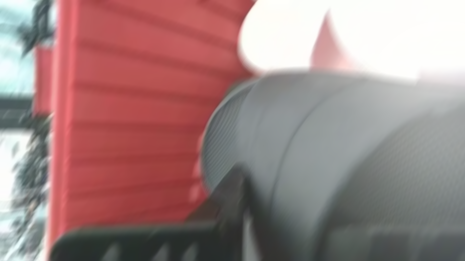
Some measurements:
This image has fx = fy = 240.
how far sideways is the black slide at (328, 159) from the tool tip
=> I'd say 1.5 centimetres to the right.
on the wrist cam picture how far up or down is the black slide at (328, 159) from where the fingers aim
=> It's 2.7 centimetres up.
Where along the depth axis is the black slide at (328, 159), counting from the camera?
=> Looks like 6.4 centimetres.
